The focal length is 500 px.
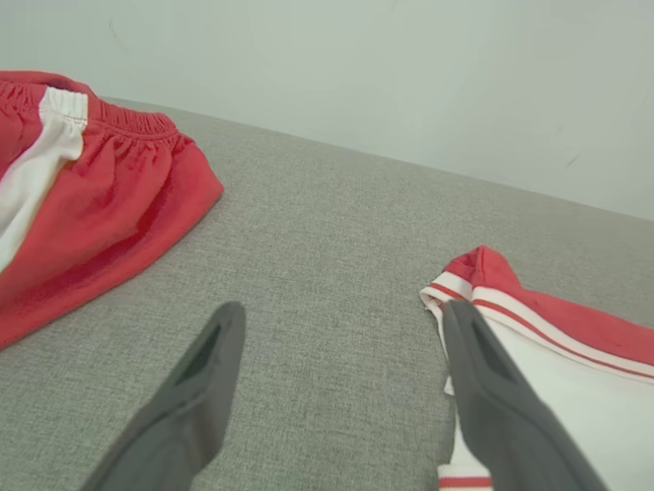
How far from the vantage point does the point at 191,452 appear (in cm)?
7.8

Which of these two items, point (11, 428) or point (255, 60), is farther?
point (255, 60)

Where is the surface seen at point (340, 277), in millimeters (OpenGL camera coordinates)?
(7, -18, -274)

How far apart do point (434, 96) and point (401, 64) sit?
0.183ft

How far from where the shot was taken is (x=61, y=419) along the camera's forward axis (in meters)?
0.182

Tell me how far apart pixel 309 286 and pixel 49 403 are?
0.132m

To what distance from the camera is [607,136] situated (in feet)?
2.024

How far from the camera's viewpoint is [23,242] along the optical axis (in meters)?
0.202

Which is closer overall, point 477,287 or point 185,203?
point 477,287

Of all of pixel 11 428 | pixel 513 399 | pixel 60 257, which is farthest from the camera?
pixel 60 257

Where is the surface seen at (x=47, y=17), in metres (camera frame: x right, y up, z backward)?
(-0.334, 0.271, -0.613)

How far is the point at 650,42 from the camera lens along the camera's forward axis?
566 millimetres

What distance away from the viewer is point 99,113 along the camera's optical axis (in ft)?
0.840

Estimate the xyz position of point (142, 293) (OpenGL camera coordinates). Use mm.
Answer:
(-90, -24, -239)

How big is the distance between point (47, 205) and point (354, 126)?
1.546 ft

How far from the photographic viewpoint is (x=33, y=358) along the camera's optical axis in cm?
20.0

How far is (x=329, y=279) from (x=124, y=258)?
0.347ft

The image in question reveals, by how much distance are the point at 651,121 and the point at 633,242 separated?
0.276 m

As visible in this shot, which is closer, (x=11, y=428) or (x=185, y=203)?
(x=11, y=428)

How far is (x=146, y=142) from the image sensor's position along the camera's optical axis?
0.283m

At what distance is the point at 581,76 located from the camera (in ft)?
1.932

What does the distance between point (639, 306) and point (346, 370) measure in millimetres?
219

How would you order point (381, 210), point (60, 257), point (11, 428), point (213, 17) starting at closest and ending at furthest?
point (11, 428)
point (60, 257)
point (381, 210)
point (213, 17)
